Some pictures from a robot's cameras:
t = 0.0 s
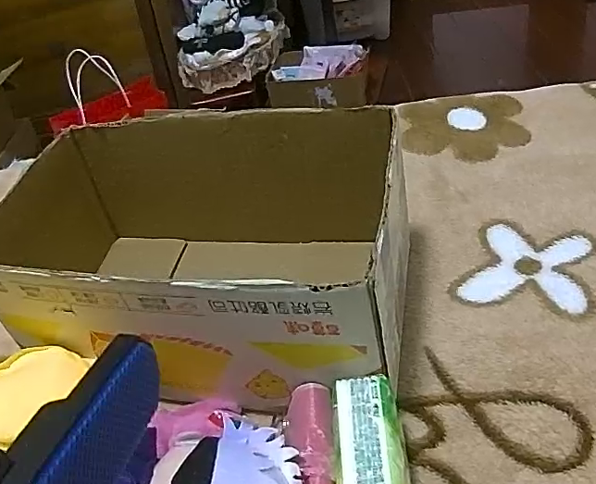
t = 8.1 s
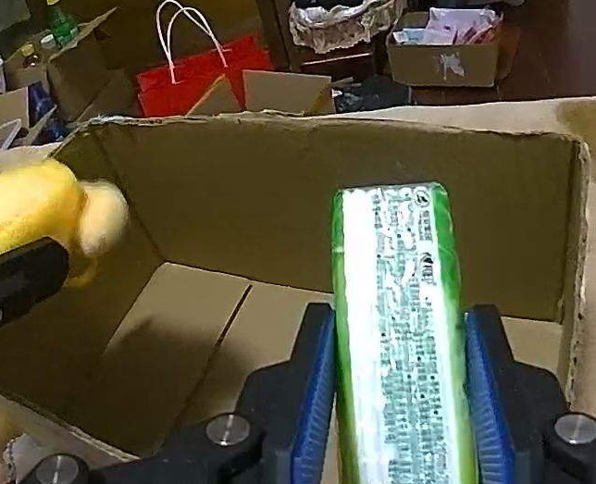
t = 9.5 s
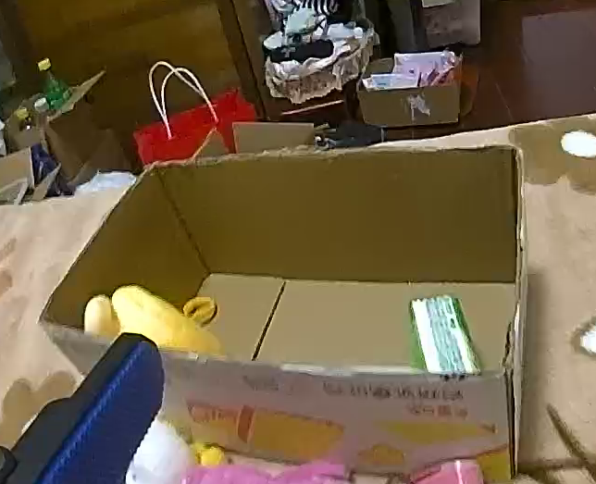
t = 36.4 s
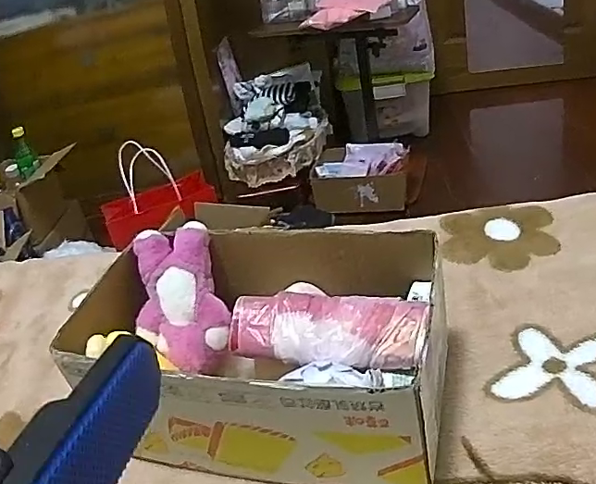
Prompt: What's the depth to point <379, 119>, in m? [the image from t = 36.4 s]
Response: Around 1.681 m.

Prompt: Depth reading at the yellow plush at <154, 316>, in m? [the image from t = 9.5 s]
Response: Roughly 0.301 m from the viewpoint.

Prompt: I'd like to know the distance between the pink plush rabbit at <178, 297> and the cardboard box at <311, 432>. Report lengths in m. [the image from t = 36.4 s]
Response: roughly 0.154 m

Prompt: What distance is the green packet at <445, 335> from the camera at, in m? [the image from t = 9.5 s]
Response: Somewhere near 0.273 m.

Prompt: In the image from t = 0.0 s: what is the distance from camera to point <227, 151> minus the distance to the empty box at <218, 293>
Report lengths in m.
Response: Point <227, 151> sits 0.126 m further back.

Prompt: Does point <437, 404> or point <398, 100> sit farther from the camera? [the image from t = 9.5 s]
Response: Point <398, 100> lies farther out.

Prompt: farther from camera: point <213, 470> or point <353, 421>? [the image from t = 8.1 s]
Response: Point <353, 421> is deeper.

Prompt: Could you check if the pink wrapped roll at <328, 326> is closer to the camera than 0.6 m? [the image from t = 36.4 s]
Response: Yes.

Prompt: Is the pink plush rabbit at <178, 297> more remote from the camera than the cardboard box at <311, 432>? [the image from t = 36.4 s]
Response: Yes.

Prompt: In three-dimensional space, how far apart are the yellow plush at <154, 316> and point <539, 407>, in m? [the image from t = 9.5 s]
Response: Roughly 0.213 m in a straight line.

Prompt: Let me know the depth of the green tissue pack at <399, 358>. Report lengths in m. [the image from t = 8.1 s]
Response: The green tissue pack at <399, 358> sits about 0.111 m away.

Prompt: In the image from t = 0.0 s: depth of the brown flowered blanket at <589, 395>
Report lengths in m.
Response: 0.273 m.

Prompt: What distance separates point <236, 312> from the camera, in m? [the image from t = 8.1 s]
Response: I'd estimate 0.311 m.

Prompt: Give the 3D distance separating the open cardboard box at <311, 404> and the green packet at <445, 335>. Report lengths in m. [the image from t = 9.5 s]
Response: Approximately 0.076 m.

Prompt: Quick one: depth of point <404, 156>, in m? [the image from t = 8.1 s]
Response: Estimated at 0.215 m.

